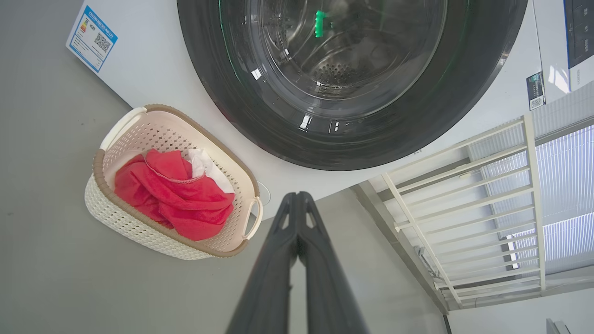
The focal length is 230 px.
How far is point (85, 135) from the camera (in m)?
0.44
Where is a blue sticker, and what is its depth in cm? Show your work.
Position in the image: (93, 40)
Edges: (77, 25), (108, 54)
Apparent size = sqrt((108 - 77)**2 + (54 - 25)**2) = 42 px
Physical size ~ 7.8 cm
Depth = focal length * physical size / apparent size = 230 * 7.8 / 42 = 42.7 cm
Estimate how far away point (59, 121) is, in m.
0.41
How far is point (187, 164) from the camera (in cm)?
47.5
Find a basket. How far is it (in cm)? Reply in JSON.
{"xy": [155, 128], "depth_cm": 46.9}
